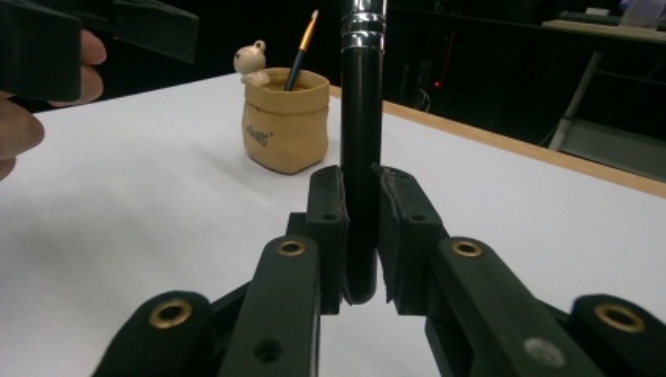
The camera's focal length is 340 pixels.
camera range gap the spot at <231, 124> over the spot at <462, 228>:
147 millimeters
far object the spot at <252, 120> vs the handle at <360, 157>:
The spot at <252, 120>
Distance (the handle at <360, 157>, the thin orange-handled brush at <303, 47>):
268 millimeters
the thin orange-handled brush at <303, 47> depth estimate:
323 millimeters
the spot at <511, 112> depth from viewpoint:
1555 millimeters
